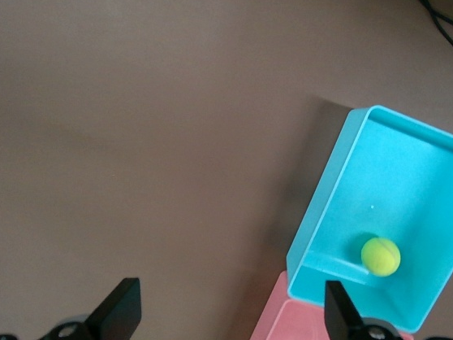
How wide is the yellow-green tennis ball at pixel (x=381, y=255) from the gripper's point of view? Report lengths in millimeters.
63 mm.

Say the depth of the pink bin at pixel (x=295, y=334). Report lengths in millimeters.
607 mm.

